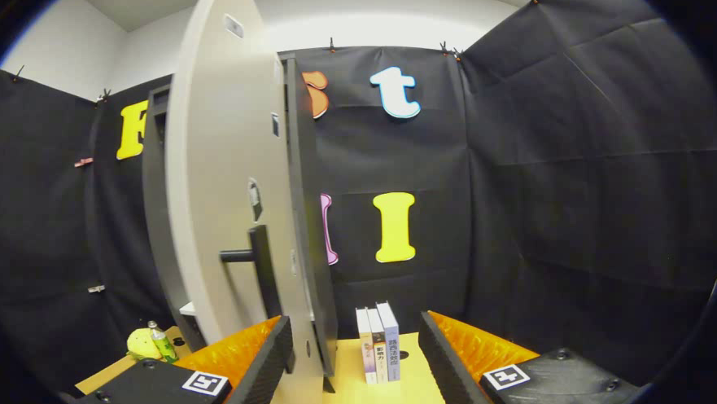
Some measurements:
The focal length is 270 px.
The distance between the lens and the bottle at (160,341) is 56.0 centimeters.
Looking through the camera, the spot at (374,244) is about 94.7 centimeters away.
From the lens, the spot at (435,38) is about 101.8 centimeters away.
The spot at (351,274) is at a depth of 93.7 centimeters.
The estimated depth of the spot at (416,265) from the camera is 95.9 centimeters.
